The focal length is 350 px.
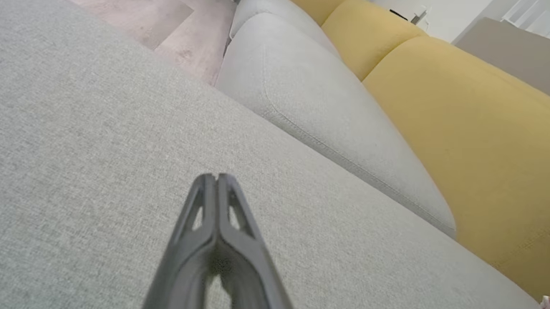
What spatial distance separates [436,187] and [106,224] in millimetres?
871

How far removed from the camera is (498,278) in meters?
0.582

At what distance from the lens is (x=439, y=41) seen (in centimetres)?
151.5

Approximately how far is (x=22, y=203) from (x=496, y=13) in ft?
6.990

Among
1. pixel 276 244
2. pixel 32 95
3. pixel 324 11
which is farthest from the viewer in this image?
pixel 324 11

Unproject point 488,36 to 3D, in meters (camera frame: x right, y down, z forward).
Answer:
(0.946, -0.529, 1.722)

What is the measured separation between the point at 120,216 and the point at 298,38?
1.167 metres

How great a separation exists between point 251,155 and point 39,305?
22.1cm

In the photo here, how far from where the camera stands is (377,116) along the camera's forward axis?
1.017 m

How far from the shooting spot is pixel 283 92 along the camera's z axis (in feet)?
2.334

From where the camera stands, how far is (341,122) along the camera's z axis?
0.745 m

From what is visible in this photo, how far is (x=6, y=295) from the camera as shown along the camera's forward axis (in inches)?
4.68

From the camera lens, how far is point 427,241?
1.491 feet

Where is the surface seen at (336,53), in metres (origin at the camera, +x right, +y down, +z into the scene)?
(0.305, -0.515, 1.854)

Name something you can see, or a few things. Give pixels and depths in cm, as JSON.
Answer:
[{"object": "long yellow backrest", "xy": [508, 155], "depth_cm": 90.2}]

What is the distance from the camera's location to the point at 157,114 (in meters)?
0.276

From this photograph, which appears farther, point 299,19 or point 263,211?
point 299,19

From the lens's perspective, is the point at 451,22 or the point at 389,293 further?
the point at 451,22
